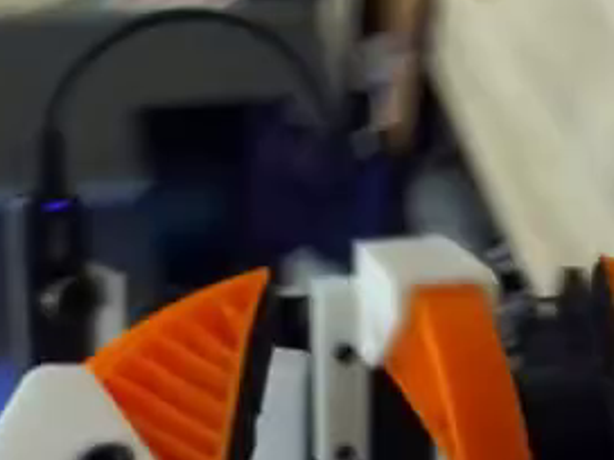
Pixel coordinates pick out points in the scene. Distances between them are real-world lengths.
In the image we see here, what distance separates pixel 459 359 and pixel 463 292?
0.081 feet

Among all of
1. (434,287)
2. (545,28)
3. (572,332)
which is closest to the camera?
(434,287)

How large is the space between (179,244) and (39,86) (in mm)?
1274

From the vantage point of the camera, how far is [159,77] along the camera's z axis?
2.93m

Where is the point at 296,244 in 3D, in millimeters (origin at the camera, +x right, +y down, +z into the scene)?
(-13, 22, 1241)

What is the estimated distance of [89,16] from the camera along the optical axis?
2872 mm

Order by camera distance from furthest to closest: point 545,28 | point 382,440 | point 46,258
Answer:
point 545,28 > point 46,258 > point 382,440

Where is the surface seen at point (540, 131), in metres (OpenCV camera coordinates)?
(0.168, -0.071, 0.579)

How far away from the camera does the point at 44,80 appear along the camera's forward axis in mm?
2948

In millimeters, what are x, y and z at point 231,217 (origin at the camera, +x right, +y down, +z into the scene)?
(-172, -28, 1962)

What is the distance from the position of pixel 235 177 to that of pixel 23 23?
134.9cm

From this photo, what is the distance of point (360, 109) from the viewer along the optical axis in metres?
1.73

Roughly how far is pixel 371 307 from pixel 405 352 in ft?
0.10

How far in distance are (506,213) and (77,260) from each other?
400mm

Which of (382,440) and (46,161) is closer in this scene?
(382,440)

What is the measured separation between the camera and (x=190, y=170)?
1.87 meters

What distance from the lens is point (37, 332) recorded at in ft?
1.13

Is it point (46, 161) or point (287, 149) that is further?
point (287, 149)

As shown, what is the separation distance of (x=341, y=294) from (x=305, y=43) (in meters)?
2.50

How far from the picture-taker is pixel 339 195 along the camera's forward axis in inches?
43.36

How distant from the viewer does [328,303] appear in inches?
11.56

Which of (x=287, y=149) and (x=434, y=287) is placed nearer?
(x=434, y=287)

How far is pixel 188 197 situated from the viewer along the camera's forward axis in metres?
1.91
